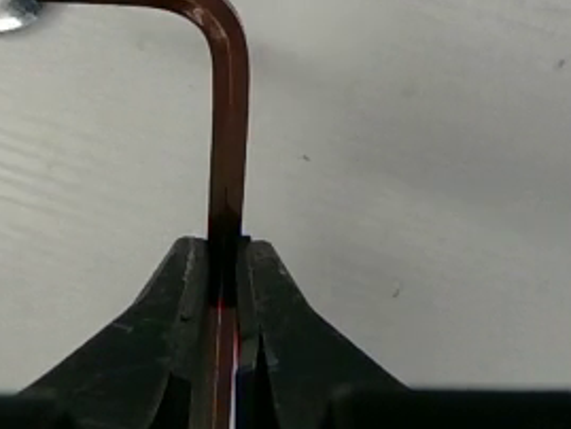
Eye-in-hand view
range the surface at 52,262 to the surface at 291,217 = 0.06 m
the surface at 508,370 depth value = 0.23 m
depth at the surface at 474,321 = 0.22 m
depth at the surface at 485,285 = 0.22 m
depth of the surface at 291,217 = 0.21 m
